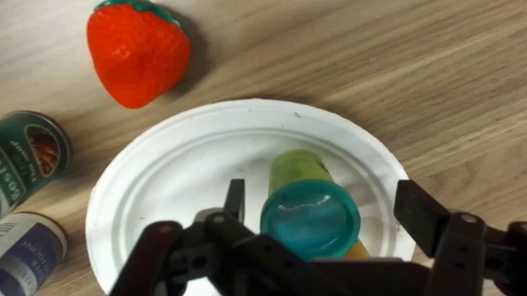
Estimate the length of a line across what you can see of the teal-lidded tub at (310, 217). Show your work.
Physical size ≈ 4.4 cm
Edges: (263, 207), (354, 202)
Size in the image = sqrt((354 - 263)^2 + (207 - 202)^2) = 91 px
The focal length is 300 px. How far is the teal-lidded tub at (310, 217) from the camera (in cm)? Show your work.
Distance = focal length * physical size / size in the image = 300 * 4.4 / 91 = 14.5 cm
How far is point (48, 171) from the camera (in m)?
0.169
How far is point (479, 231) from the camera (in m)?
0.108
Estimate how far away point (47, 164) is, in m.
0.167
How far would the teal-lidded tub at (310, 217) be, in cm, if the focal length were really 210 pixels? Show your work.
Distance = focal length * physical size / size in the image = 210 * 4.4 / 91 = 10.2 cm
